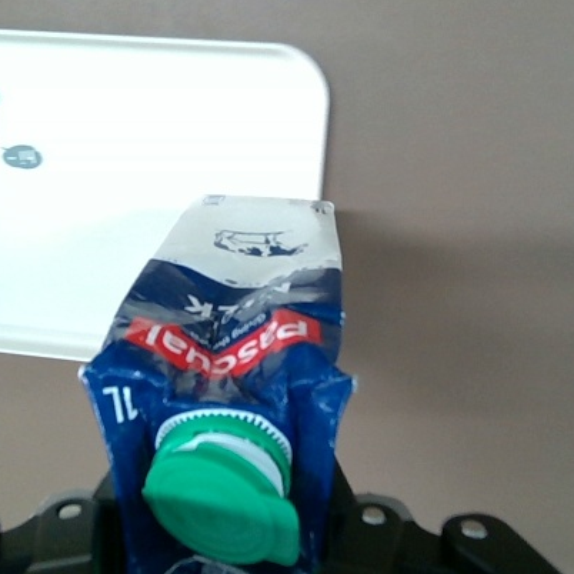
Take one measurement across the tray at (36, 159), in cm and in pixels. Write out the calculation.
True size ≈ 22.2 cm
Opposite edges: (78, 359), (95, 35)
Size in pixels = √((95 − 78)² + (359 − 35)²) = 324 px
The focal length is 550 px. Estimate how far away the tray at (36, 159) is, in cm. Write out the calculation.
Distance = focal length × true size / size in pixels = 550 × 22.2 / 324 = 37.7 cm
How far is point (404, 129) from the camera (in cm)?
34.6
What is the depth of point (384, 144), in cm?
35.0
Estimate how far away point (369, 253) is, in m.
0.368
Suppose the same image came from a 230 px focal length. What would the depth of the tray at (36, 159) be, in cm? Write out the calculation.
Distance = focal length × true size / size in pixels = 230 × 22.2 / 324 = 15.8 cm
